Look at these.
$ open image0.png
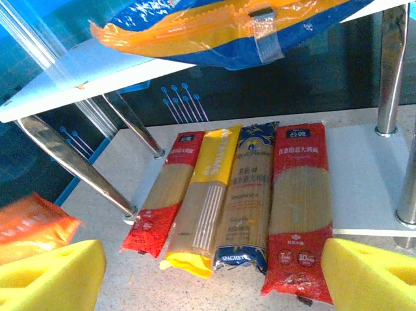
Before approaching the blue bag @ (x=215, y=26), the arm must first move 0.2 centimeters to the right and 7.5 centimeters up.
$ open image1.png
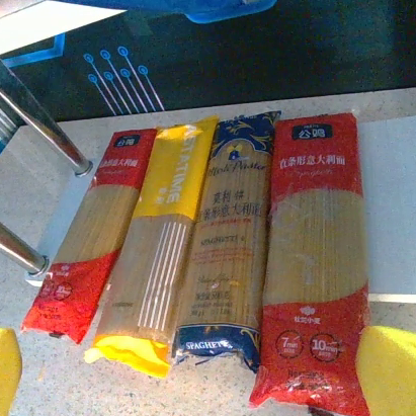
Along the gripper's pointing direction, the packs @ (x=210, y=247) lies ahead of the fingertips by 25.0 centimeters.
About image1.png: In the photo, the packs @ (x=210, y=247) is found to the right of the gripper.
